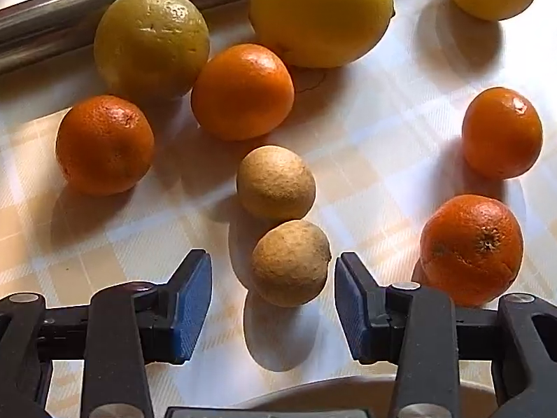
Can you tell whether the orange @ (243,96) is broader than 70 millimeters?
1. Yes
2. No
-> 2
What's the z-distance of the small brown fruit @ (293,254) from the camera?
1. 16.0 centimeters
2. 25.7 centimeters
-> 1
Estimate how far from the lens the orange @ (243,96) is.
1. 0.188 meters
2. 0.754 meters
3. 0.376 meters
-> 1
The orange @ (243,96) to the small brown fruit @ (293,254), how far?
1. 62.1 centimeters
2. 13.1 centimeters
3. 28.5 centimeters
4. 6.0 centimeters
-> 4
